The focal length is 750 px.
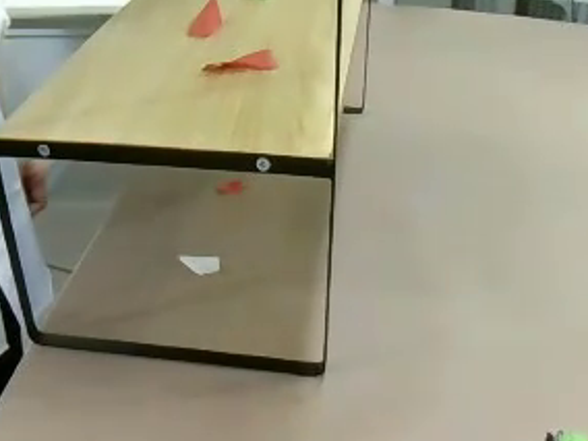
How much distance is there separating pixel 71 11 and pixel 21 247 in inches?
31.43

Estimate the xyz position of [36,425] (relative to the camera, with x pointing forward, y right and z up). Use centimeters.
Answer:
(44.1, -16.2, -12.8)

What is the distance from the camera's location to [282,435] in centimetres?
44.1

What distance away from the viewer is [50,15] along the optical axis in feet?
3.910

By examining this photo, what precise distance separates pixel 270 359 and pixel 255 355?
1.0cm

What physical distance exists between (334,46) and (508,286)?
0.741 feet

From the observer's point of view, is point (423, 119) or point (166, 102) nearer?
point (166, 102)

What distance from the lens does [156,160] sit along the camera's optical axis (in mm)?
408

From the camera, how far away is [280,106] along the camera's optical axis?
44.9 cm

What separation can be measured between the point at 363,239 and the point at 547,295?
0.513 ft

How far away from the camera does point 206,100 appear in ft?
1.492

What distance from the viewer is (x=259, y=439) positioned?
0.439 m

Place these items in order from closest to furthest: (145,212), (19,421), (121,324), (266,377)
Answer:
(19,421) < (266,377) < (121,324) < (145,212)

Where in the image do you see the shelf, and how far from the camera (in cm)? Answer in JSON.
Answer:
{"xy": [166, 83], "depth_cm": 47.8}

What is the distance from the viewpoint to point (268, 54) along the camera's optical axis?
514mm

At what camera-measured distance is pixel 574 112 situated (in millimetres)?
833

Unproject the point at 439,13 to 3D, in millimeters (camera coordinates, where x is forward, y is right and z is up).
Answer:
(1122, 226, 321)

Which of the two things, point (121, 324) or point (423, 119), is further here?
point (423, 119)
